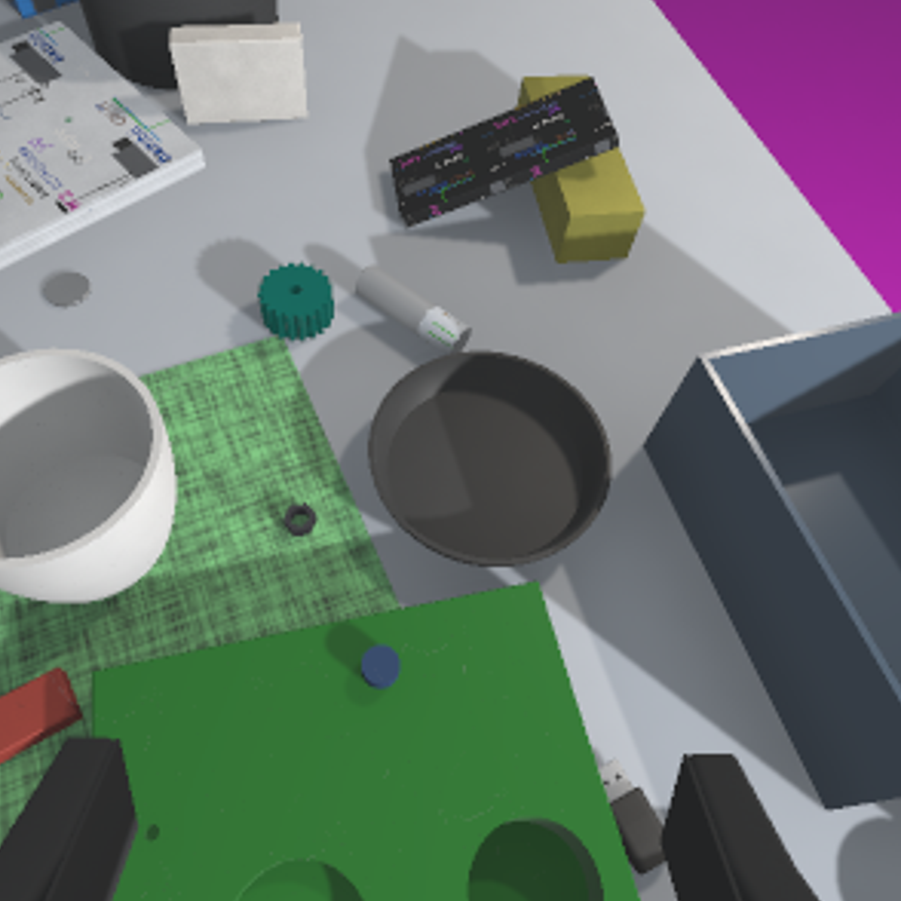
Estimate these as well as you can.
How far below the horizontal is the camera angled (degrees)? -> 60
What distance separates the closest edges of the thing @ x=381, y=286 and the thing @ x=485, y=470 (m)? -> 0.010
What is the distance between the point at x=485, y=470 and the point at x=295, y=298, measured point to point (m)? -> 0.130
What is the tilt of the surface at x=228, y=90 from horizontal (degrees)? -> 90
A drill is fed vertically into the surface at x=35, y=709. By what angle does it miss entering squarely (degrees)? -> 1
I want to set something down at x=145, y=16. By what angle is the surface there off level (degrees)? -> 89
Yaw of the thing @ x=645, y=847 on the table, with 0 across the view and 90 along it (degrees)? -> 63
